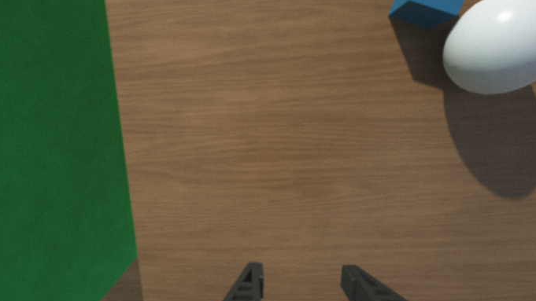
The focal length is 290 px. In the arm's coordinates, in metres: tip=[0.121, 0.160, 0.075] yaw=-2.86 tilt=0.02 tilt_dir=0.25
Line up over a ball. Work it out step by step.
Ball: at (504, 44)
Where the gripper would land: (282, 214)
Error right in the picture ~ 0.107 m
Error up in the picture ~ 0.116 m
Picture right, in the arm's axes = (cos(yaw), sin(yaw)) = (cos(-2.86), sin(-2.86)) = (-0.961, -0.278)
Picture up, in the arm's axes = (-sin(yaw), cos(yaw)) = (0.278, -0.961)
Move = error right * picture right + error up * picture up = 0.107 * (-0.961, -0.278) + 0.116 * (0.278, -0.961) = (-0.071, -0.141) m
Target = tip + move = (0.121, 0.160) + (-0.071, -0.141) = (0.050, 0.019) m
Length of the move = sqrt((-0.071)**2 + (-0.141)**2) = 0.158 m
Lined up already (within 0.02 m)? 0.158 >= 0.02, so no
